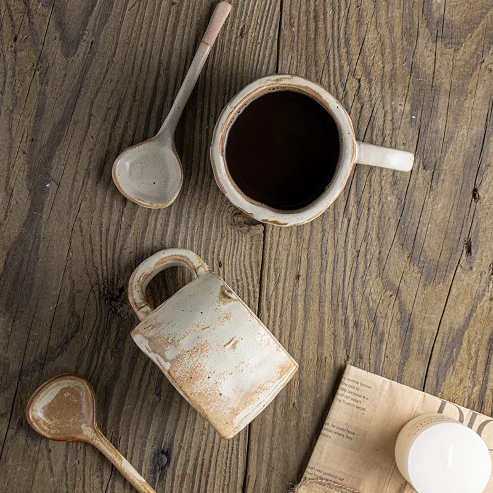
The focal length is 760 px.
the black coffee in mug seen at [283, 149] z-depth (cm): 46.0
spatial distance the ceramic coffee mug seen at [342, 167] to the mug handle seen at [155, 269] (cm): 13.4
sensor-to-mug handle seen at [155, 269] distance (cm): 47.8
